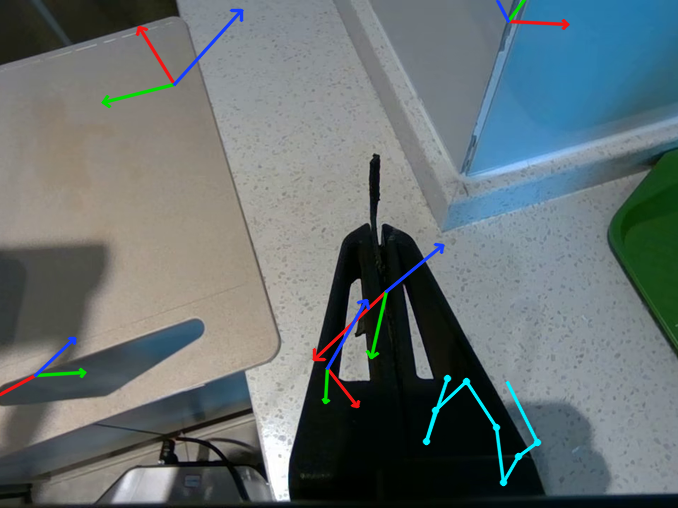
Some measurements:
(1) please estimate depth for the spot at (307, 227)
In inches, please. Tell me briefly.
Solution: It's about 14.8 inches away.
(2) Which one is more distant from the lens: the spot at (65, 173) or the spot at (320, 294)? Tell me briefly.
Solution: I'd go with the spot at (65, 173).
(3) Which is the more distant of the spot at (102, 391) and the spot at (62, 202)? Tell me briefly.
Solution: the spot at (62, 202)
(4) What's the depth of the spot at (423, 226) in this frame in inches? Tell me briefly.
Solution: Looks like 14.7 inches.
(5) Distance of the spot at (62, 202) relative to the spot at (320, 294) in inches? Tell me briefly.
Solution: Best guess: 9.7 inches.
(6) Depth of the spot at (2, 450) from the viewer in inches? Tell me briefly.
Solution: I'd say 12.3 inches.
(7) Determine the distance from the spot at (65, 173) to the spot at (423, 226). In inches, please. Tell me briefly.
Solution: The distance is about 12.7 inches.
